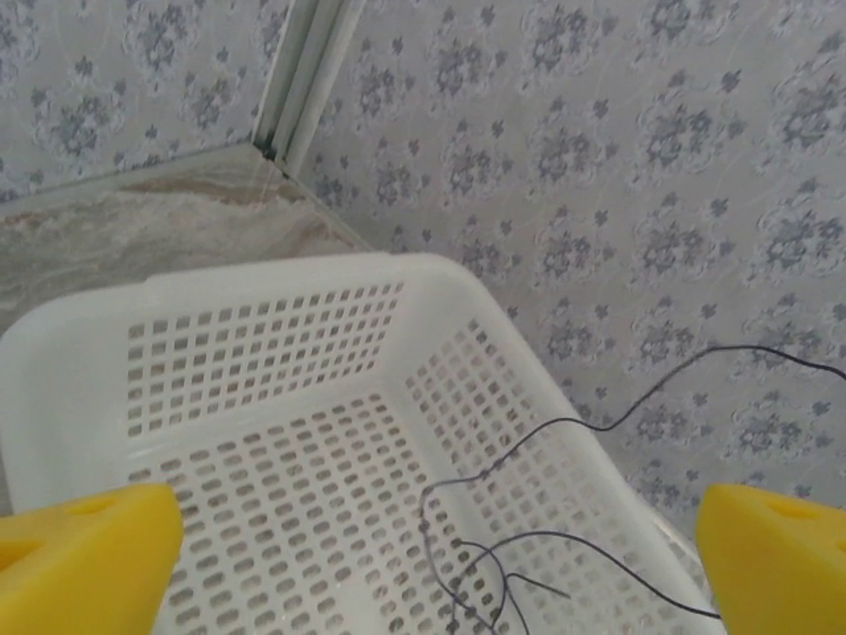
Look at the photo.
The lateral correction needed for the white basket at <298, 393> is to the left.
The picture puts the white basket at <298, 393> at a depth of thirty-four centimetres.
